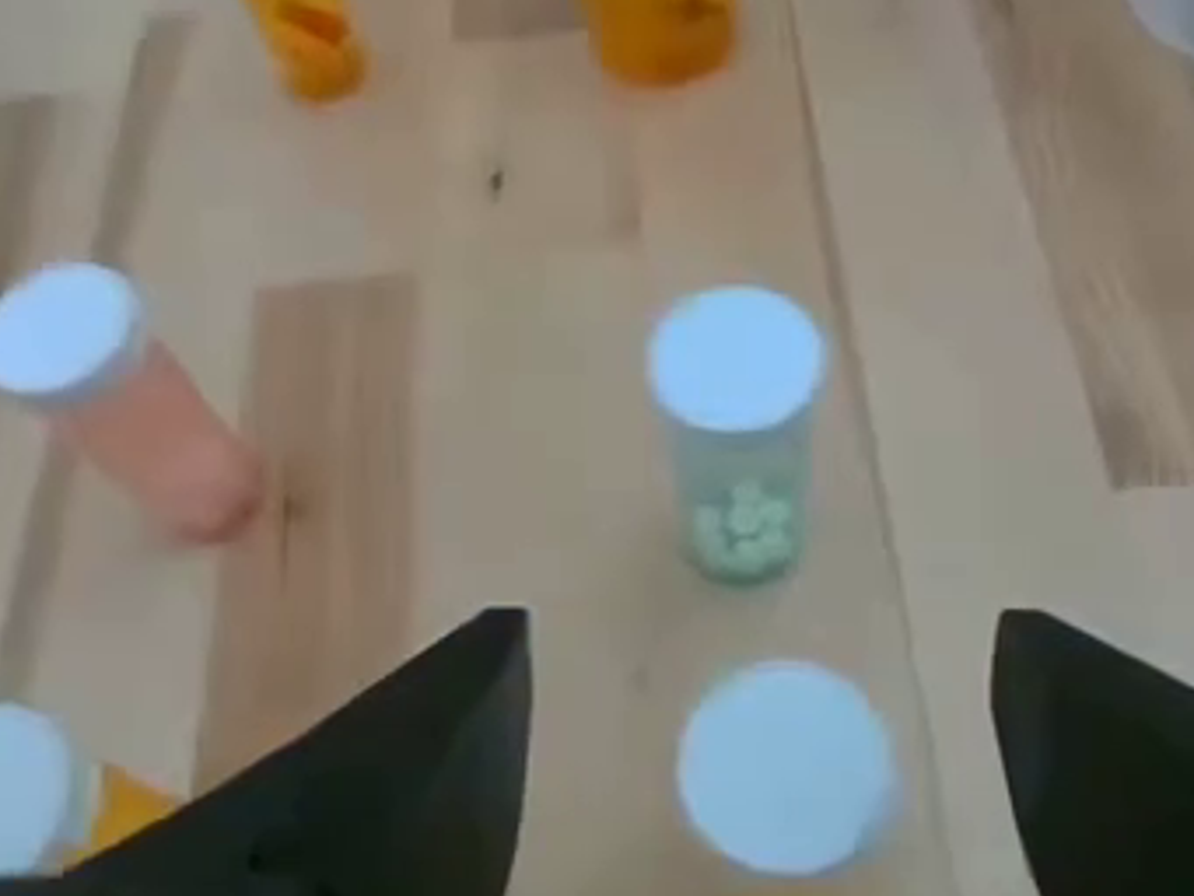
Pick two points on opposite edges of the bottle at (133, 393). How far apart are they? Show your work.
Actual size ≈ 2.4 cm
Edges: (84, 456), (167, 352)
Size in the image = √((167 − 84)² + (456 − 352)²) = 133 px
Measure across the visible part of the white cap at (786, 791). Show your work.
Actual size ≈ 2.7 cm
Edges: (786, 663), (786, 876)
Size in the image = 876 − 663 = 213 px
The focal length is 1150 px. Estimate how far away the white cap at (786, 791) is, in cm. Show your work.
Distance from the camera = focal length × actual size / size in the image = 1150 × 2.7 / 213 = 14.6 cm
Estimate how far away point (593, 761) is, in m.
0.208
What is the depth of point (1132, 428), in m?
0.231
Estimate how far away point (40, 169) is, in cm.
29.6
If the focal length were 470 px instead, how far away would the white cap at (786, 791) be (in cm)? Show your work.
Distance from the camera = focal length × actual size / size in the image = 470 × 2.7 / 213 = 6.0 cm
